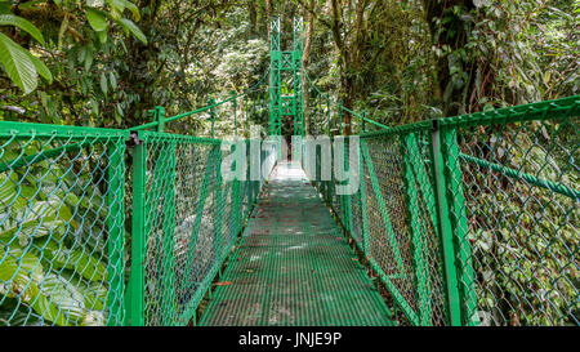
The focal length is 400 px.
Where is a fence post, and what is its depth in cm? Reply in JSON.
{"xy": [446, 223], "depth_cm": 177.8}
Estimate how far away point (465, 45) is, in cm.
260.2
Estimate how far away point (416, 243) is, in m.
2.22
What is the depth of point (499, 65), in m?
2.56
